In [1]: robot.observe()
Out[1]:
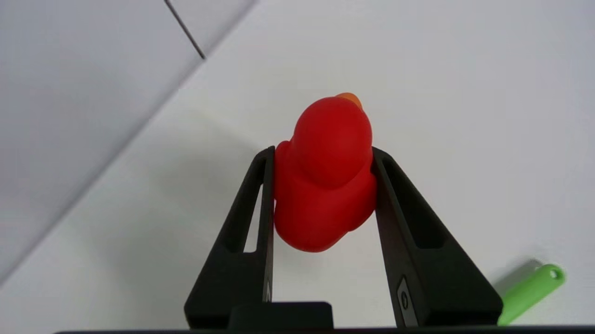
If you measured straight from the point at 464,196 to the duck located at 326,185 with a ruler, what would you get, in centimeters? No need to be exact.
roughly 18 cm
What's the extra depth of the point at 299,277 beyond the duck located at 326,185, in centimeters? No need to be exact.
I'd say 13 cm.
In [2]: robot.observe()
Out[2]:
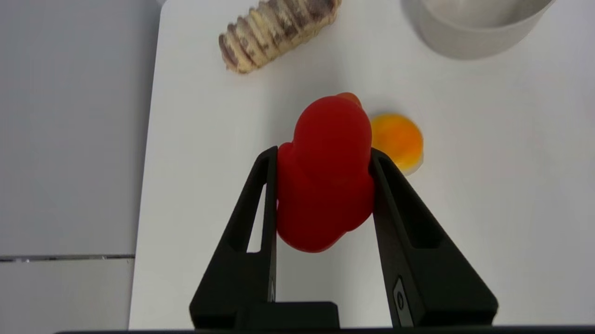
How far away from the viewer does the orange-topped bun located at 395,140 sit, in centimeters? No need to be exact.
It's roughly 27 cm from the lens.
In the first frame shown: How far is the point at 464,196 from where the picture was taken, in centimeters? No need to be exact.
Its depth is about 23 cm.
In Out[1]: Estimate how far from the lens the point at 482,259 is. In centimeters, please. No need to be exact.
Roughly 21 cm from the viewpoint.
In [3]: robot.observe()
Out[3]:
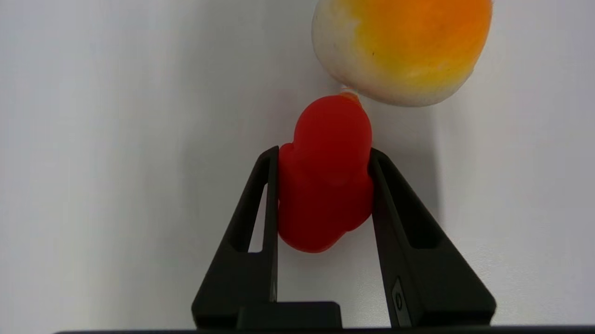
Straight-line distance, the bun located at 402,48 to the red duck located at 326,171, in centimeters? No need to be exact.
The distance is about 5 cm.
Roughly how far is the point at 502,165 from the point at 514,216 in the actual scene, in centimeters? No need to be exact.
Around 2 cm, point to point.
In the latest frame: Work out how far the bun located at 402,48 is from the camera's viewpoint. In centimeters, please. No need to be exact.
About 10 cm.
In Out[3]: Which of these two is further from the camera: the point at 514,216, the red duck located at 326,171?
The point at 514,216 is deeper.
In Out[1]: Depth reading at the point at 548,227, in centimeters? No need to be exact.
It's about 21 cm away.
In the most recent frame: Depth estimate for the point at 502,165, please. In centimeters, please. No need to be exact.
That's 12 cm.
